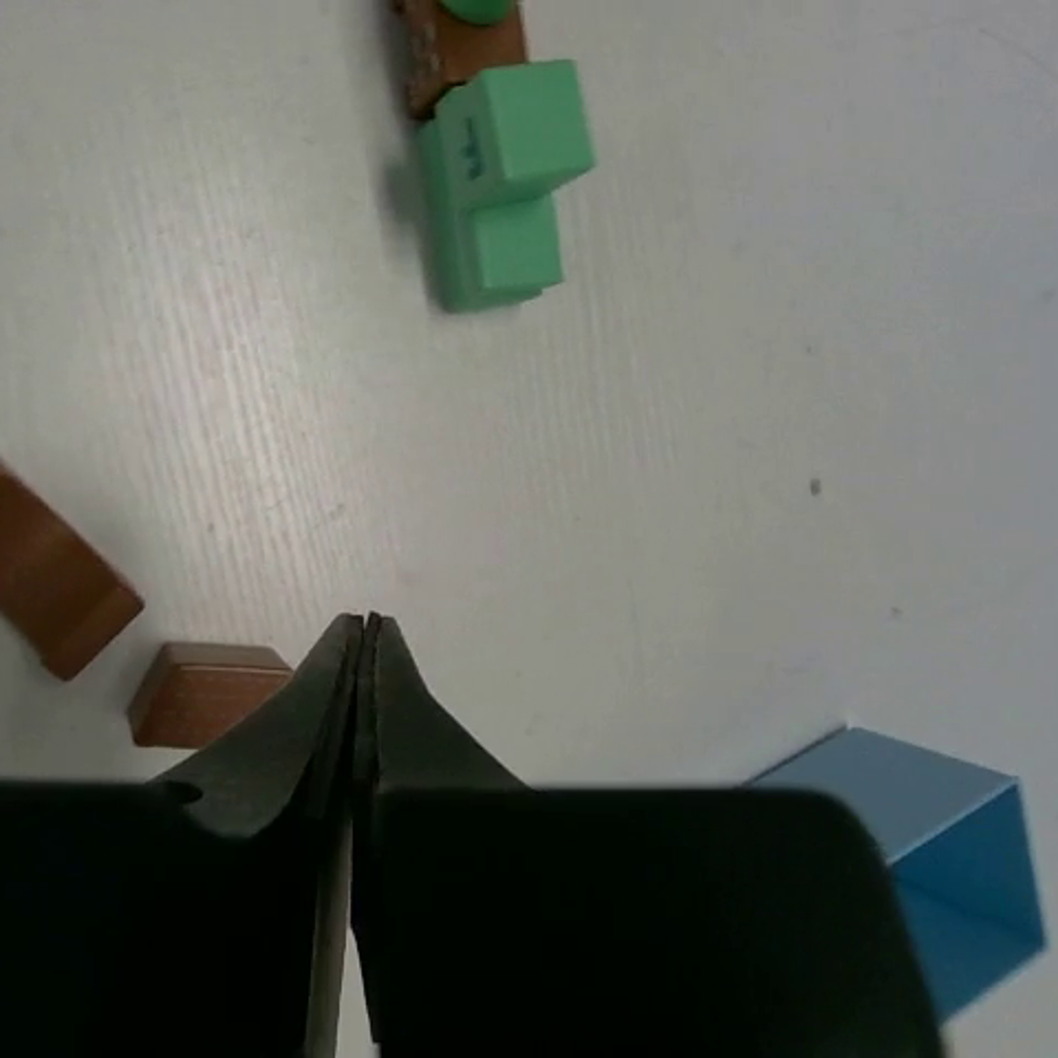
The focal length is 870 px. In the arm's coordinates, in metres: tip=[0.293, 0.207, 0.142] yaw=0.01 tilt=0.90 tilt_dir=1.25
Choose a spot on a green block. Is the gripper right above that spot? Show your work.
Green block: at (516, 137)
Spot straight below the gripper: (224, 574)
Error right in the picture ~ 0.065 m
Error up in the picture ~ 0.119 m
Picture right, in the arm's axes = (cos(yaw), sin(yaw)) = (cos(0.01), sin(0.01)) = (1.000, 0.010)
Picture up, in the arm's axes = (-sin(yaw), cos(yaw)) = (-0.010, 1.000)
Move = error right * picture right + error up * picture up = 0.065 * (1.000, 0.010) + 0.119 * (-0.010, 1.000) = (0.064, 0.120) m
New position = tip + move = (0.293, 0.207) + (0.064, 0.120) = (0.357, 0.327) m
Length of the move = sqrt(0.064**2 + 0.120**2) = 0.136 m
Lined up (within 0.02 m)? 0.136 >= 0.02, so no
